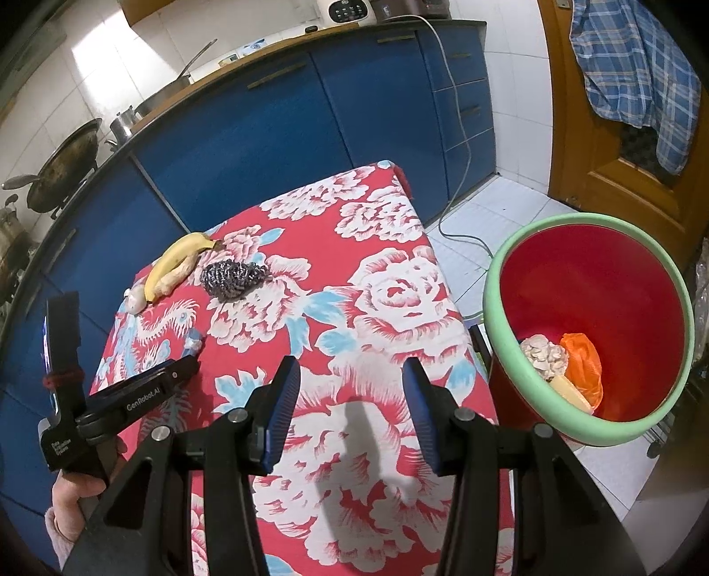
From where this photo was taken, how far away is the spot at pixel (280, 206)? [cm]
38.4 cm
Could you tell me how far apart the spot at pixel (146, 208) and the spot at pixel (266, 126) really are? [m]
0.335 m
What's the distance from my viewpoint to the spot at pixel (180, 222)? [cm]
53.7 cm
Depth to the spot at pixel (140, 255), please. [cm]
50.6 cm
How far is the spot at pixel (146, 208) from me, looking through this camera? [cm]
46.2 cm
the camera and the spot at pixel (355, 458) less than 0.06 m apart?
no
